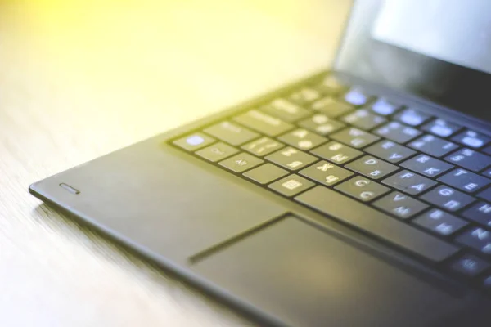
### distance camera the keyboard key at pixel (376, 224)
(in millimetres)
Its depth is about 425 millimetres.

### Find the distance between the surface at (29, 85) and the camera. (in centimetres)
55.9 centimetres or so.

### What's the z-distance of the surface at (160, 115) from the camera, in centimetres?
It's about 53.6 centimetres away.

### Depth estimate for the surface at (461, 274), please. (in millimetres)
Depth: 398 millimetres.

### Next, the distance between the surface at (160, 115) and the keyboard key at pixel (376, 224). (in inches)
Roughly 6.1 inches in a straight line.

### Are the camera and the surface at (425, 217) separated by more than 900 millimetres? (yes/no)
no

